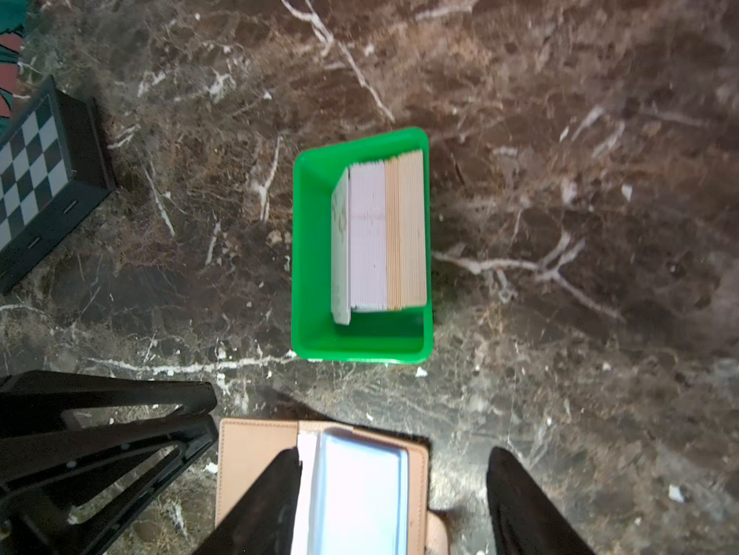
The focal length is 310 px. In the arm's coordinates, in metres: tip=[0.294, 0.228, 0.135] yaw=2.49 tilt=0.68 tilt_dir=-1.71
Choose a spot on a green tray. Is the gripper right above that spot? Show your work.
Green tray: pixel (380, 336)
Going straight down, the gripper lands at: (455, 388)
Error right in the image ≈ -0.049 m
Error up in the image ≈ 0.033 m
Image right, in the arm's axes = (cos(yaw), sin(yaw)) = (cos(2.49), sin(2.49)) = (-0.795, 0.606)
Image up, in the arm's axes = (-sin(yaw), cos(yaw)) = (-0.606, -0.795)
Move = error right × image right + error up × image up = -0.049 × (-0.795, 0.606) + 0.033 × (-0.606, -0.795) = (0.019, -0.056) m
Target = tip + move = (0.294, 0.228) + (0.019, -0.056) = (0.313, 0.172) m
Distance to move = √(0.019² + (-0.056)²) = 0.059 m
Lined up (within 0.02 m)? 0.059 ≥ 0.02, so no
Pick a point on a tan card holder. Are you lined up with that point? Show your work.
Tan card holder: pixel (251, 440)
Going straight down, the gripper lands at: (455, 388)
Error right in the image ≈ -0.156 m
Error up in the image ≈ -0.042 m
Image right, in the arm's axes = (cos(yaw), sin(yaw)) = (cos(2.49), sin(2.49)) = (-0.795, 0.606)
Image up, in the arm's axes = (-sin(yaw), cos(yaw)) = (-0.606, -0.795)
Move = error right × image right + error up × image up = -0.156 × (-0.795, 0.606) + (-0.042) × (-0.606, -0.795) = (0.149, -0.061) m
Target = tip + move = (0.294, 0.228) + (0.149, -0.061) = (0.443, 0.167) m
Distance to move = √(0.149² + (-0.061)²) = 0.161 m
Lined up (within 0.02 m)? 0.161 ≥ 0.02, so no
